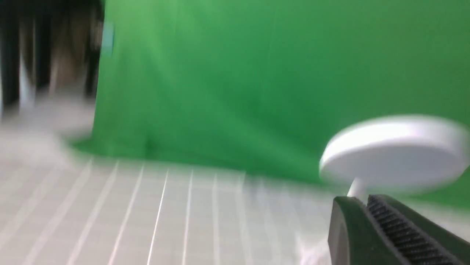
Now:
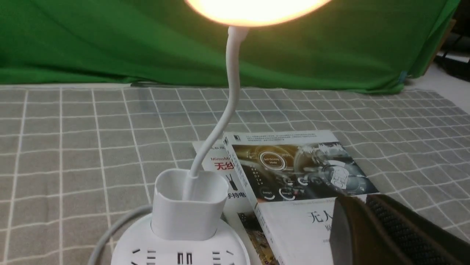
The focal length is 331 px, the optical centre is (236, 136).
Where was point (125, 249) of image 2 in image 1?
out of view
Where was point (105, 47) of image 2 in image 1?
[230, 142]
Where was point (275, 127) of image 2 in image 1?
hidden
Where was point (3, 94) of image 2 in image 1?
[150, 169]
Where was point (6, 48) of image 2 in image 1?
[159, 135]
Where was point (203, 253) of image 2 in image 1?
out of view
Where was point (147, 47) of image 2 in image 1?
[263, 145]
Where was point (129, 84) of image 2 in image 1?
[242, 174]
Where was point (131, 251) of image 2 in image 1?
out of view
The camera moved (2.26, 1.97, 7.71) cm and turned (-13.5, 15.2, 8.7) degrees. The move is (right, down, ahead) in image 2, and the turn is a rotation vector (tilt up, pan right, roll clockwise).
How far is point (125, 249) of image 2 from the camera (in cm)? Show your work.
In image 1: out of view, so can't triangulate
Estimated depth ≈ 31.2 cm
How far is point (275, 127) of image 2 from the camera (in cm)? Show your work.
In image 1: hidden, so can't triangulate
Estimated depth ≈ 58.6 cm
